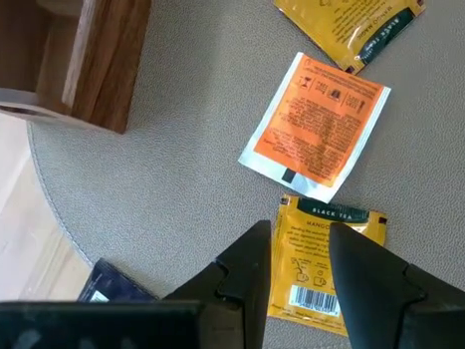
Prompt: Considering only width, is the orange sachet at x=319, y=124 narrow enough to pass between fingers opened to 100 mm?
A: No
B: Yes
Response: B

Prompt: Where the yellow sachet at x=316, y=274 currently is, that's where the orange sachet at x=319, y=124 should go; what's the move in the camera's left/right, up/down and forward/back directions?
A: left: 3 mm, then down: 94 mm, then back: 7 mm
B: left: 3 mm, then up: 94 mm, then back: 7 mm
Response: A

